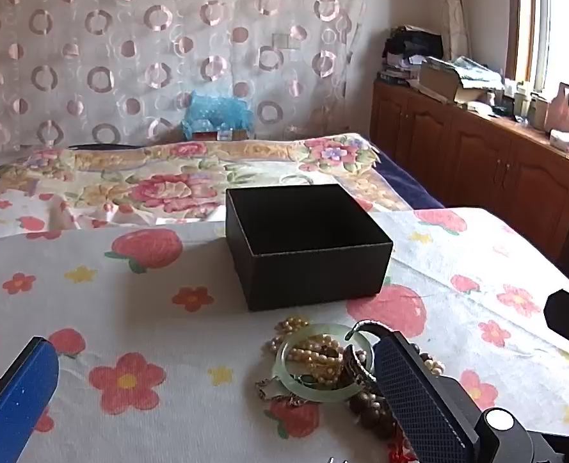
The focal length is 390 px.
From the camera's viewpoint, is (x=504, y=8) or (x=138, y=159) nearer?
(x=138, y=159)

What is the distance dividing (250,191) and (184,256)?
3.74 inches

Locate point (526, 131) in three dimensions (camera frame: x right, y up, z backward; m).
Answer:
(1.035, 0.403, -1.392)

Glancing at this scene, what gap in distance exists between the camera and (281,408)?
245mm

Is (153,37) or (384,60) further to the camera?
(384,60)

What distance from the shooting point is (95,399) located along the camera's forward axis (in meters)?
0.228

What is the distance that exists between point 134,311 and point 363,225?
22.6cm

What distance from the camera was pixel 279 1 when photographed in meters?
1.893

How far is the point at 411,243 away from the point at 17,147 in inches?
86.18

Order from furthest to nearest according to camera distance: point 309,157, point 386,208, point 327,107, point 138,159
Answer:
point 327,107, point 309,157, point 138,159, point 386,208

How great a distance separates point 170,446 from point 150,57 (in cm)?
204.9

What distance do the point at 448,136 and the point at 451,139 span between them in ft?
0.071

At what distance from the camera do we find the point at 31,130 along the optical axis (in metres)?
1.801

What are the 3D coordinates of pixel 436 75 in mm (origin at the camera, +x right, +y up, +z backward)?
(784, 758, -1753)

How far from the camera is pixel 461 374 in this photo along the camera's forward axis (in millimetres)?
279

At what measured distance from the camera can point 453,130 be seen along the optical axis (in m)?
1.708

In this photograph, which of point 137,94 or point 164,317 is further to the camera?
point 137,94

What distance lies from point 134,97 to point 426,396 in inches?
84.93

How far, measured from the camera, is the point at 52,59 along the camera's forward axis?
1.665 m

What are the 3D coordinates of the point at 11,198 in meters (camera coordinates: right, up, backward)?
(-0.769, 0.096, -0.924)

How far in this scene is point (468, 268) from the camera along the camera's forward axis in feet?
1.351

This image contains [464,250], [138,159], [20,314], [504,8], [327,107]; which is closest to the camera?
[20,314]

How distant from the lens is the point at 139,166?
131.0 centimetres
